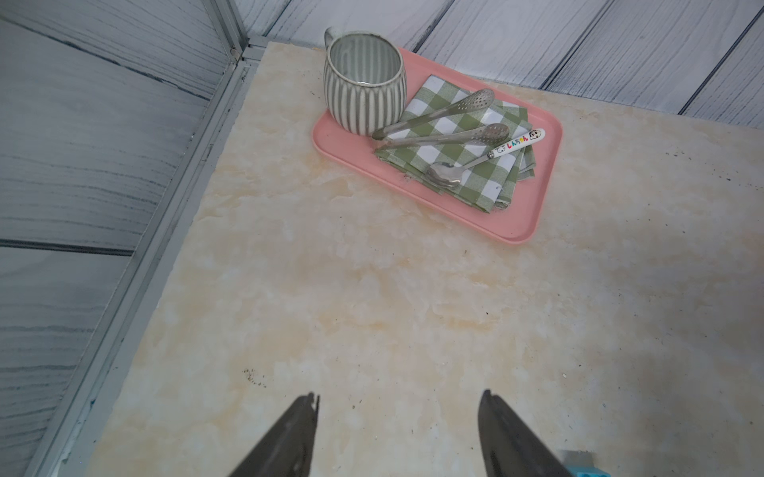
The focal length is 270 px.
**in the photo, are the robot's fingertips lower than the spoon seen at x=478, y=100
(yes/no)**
yes

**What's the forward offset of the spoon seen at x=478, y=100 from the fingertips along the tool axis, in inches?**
13.7in

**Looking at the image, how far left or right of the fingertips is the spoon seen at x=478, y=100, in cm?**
right: 12.2cm

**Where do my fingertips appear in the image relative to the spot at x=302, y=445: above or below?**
above

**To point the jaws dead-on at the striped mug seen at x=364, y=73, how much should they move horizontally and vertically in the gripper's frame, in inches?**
left: 1.3in, then up: 4.9in

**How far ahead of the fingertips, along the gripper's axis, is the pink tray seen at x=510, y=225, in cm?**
24.5cm

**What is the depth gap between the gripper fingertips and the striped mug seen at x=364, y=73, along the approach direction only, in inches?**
13.8in

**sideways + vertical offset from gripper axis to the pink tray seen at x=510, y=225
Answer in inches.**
right: 5.9in, then down: 1.4in

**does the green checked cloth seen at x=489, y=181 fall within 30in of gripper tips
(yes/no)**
yes

